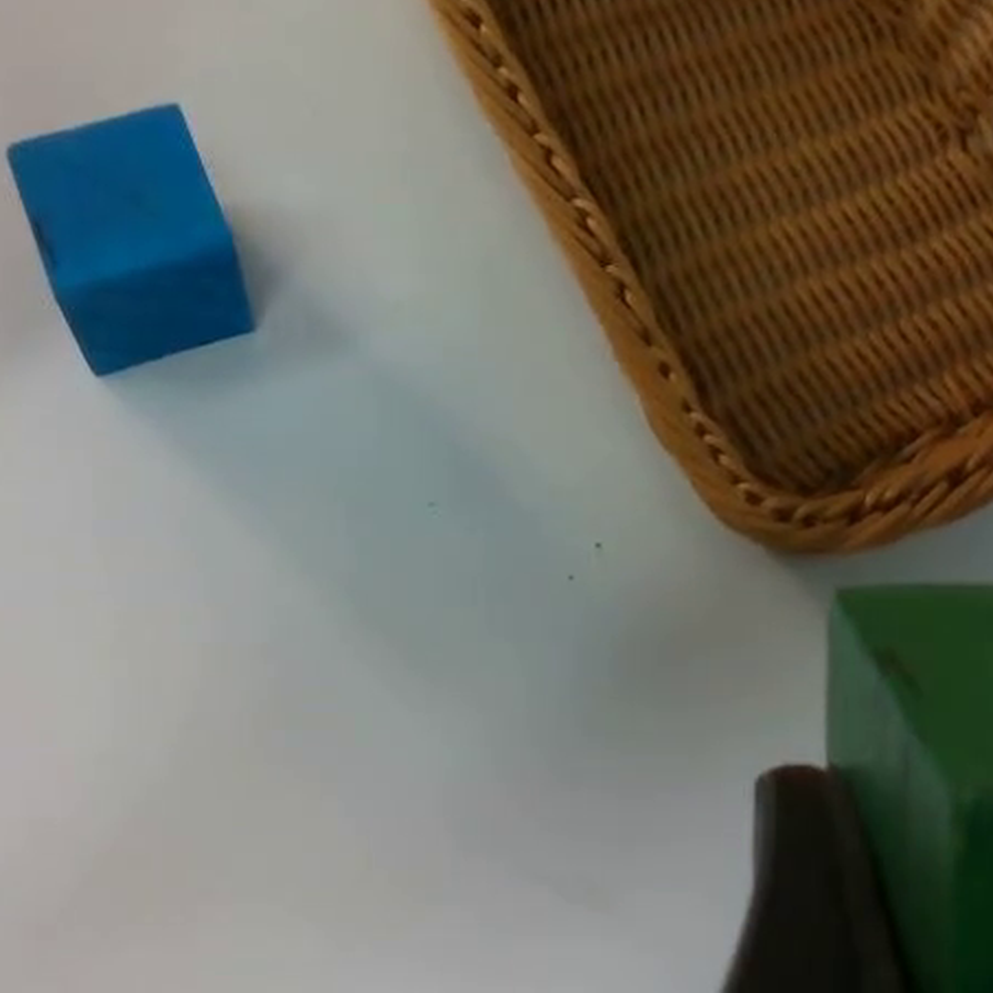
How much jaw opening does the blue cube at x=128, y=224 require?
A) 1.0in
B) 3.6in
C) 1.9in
C)

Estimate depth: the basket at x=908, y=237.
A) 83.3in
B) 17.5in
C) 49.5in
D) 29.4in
B)

